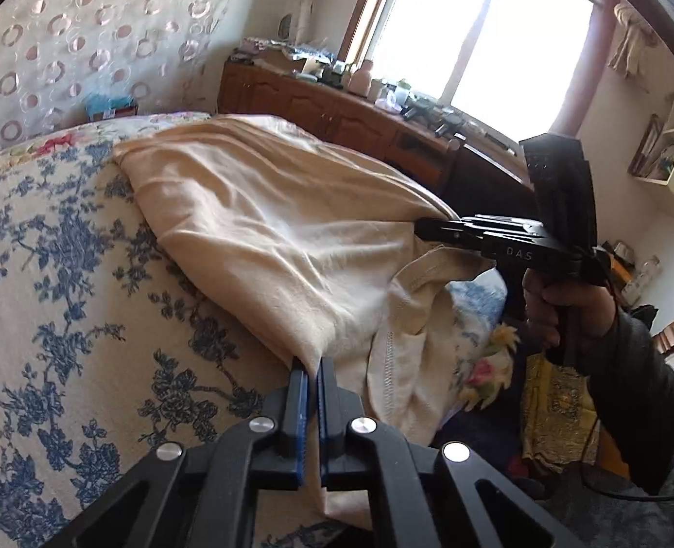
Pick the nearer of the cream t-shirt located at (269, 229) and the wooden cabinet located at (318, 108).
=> cream t-shirt
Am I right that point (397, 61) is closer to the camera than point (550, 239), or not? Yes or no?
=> no
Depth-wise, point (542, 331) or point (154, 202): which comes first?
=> point (154, 202)
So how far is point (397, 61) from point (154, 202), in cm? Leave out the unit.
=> 191.7
